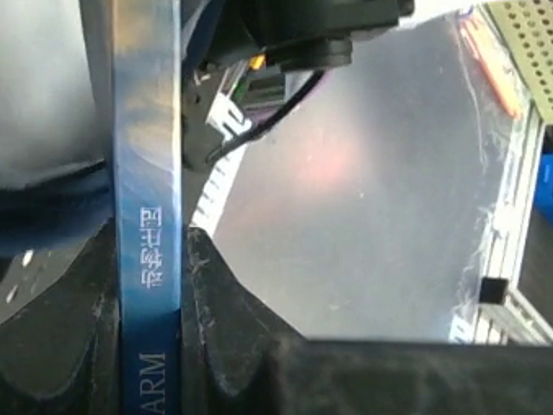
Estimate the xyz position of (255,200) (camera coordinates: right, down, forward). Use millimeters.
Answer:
(-17, -6, 516)

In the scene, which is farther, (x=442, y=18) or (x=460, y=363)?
(x=442, y=18)

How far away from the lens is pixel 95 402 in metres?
0.068

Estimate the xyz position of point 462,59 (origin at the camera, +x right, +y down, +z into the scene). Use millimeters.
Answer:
(196, -160, 785)

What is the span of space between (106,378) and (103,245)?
0.133 feet

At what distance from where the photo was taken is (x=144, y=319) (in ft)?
0.314

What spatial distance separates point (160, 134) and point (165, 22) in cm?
1.4

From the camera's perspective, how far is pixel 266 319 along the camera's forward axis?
9.1 centimetres

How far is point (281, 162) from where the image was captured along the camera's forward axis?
21.31 inches

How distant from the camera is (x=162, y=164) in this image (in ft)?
0.299

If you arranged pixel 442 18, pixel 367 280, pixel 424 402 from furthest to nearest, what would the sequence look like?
pixel 442 18
pixel 367 280
pixel 424 402

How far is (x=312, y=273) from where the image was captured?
56.8 centimetres

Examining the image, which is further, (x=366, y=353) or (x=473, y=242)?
(x=473, y=242)

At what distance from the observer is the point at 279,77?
53.1 centimetres

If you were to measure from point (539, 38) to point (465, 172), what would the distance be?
0.621 feet

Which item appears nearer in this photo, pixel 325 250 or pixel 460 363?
pixel 460 363

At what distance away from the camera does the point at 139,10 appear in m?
0.084

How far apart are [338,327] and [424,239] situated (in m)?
0.159

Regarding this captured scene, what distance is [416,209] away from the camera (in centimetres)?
69.7

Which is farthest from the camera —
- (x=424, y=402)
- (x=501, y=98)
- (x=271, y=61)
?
(x=501, y=98)

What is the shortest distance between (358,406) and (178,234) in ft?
0.207

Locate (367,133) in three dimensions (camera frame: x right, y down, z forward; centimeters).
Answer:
(7.7, -6.6, 63.4)

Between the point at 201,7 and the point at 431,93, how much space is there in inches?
14.19
